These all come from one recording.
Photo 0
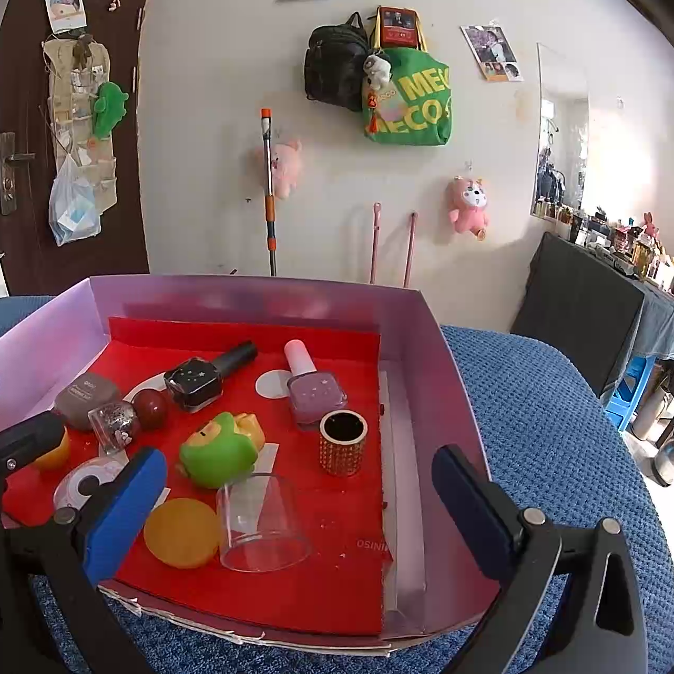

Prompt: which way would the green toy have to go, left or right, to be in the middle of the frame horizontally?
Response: right

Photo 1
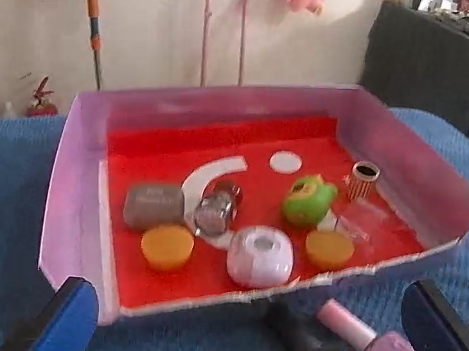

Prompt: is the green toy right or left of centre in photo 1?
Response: right

